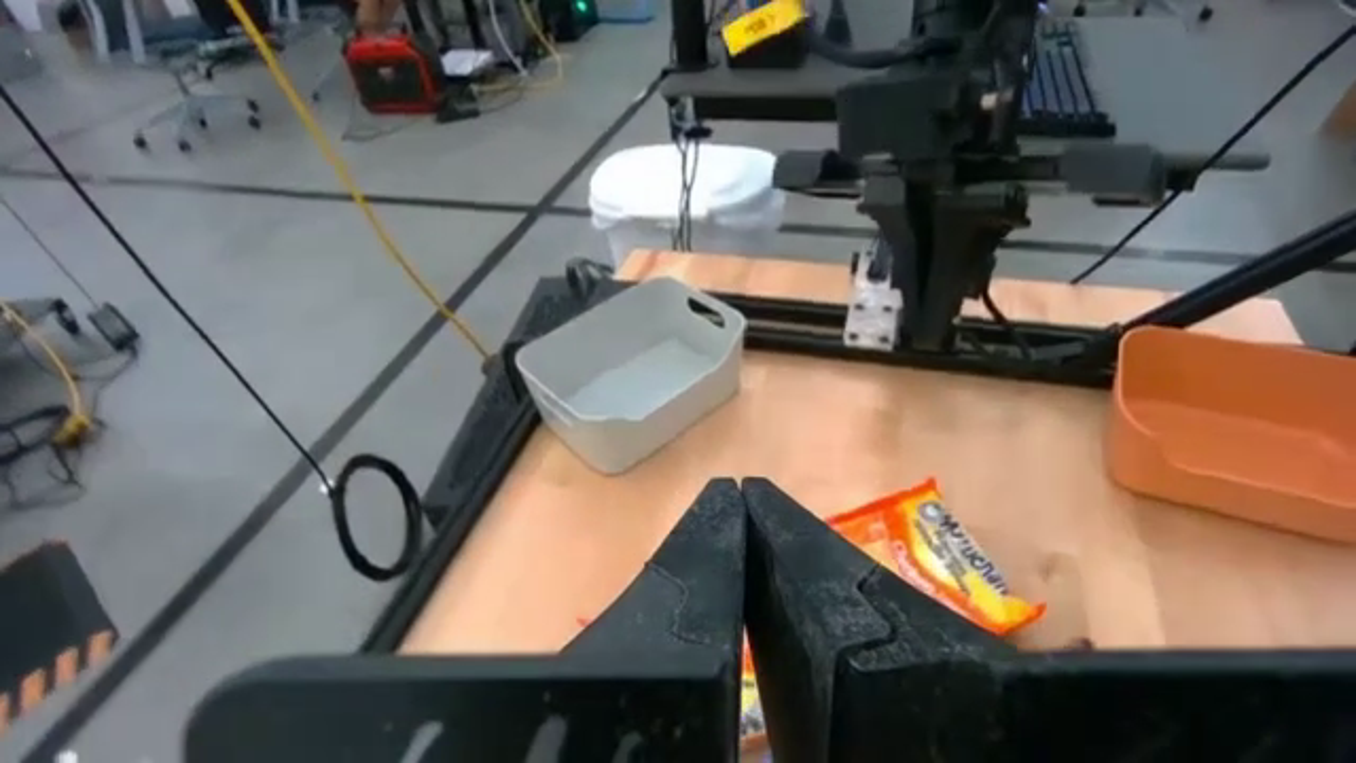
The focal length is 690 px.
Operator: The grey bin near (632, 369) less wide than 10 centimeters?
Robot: No
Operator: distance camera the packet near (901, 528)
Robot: Approx. 51.4 centimeters
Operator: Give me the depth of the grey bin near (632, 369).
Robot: Approx. 72.0 centimeters
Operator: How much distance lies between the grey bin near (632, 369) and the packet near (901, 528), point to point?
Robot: Approx. 32.4 centimeters
